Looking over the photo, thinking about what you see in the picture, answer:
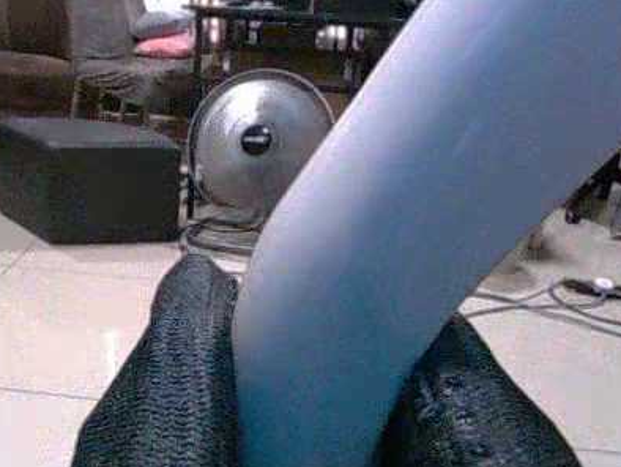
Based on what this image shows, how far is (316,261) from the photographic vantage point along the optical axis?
0.068 m

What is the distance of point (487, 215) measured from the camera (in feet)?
0.214

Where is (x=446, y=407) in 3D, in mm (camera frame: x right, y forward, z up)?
(13, 63, -17)

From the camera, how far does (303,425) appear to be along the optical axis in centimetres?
7.0

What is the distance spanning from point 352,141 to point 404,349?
0.89 inches

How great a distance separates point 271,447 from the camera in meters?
0.071

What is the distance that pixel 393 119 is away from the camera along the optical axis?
6.6 cm

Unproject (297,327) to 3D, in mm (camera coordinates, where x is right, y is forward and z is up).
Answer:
(-2, 69, -10)

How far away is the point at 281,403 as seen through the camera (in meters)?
0.071

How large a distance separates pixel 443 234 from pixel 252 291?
0.077 feet

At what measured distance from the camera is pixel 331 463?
0.233ft

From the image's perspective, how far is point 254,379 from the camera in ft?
0.239
